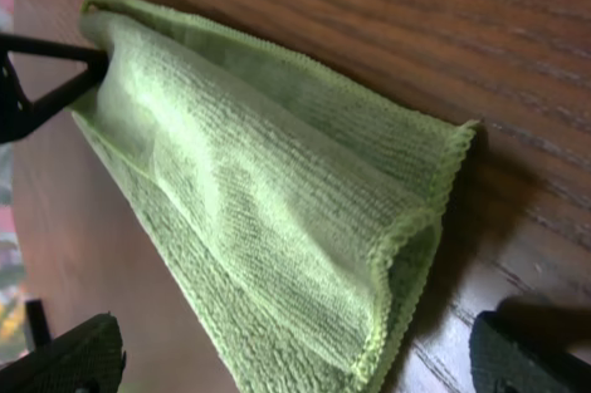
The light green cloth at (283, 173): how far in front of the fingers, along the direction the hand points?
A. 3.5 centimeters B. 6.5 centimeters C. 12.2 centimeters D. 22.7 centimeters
A
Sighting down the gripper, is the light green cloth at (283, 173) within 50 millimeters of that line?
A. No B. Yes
B
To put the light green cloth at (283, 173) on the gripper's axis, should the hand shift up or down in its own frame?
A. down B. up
B
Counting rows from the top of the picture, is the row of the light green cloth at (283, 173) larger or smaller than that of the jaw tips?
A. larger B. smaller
B
